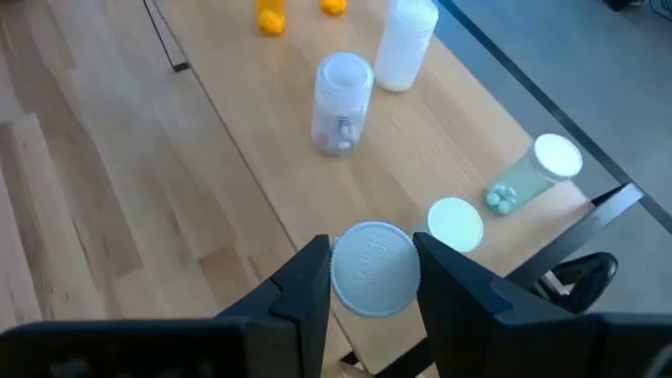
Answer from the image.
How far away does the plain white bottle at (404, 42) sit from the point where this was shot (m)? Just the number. 0.226
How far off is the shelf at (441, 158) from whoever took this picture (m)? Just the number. 0.244
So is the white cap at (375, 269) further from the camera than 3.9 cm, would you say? yes
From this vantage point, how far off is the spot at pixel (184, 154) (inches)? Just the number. 15.1
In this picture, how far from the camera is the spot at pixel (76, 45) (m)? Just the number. 0.430
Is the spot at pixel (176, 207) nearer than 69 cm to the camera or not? yes
